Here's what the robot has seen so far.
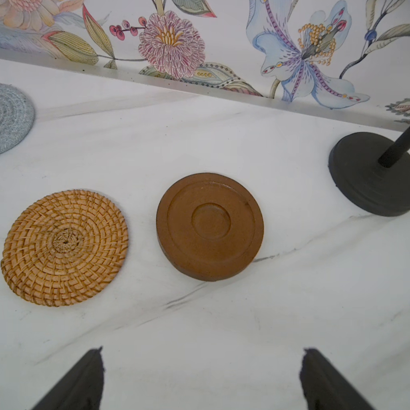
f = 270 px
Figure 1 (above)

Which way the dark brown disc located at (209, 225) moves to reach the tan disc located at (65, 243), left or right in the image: left.
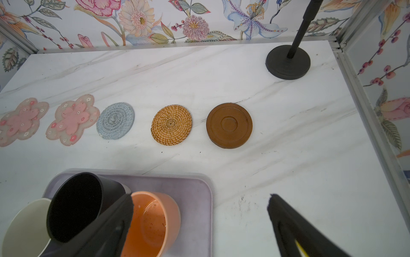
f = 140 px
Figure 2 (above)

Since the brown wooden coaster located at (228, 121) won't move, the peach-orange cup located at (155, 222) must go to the right in the image to meet it.
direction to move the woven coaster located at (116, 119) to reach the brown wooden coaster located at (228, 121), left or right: right
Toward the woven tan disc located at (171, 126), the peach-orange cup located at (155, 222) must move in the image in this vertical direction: up.
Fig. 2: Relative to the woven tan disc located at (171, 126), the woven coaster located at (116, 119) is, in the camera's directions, 0.158 m left, 0.015 m up and 0.028 m forward.
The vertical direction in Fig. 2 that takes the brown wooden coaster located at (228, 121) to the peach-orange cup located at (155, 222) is down.
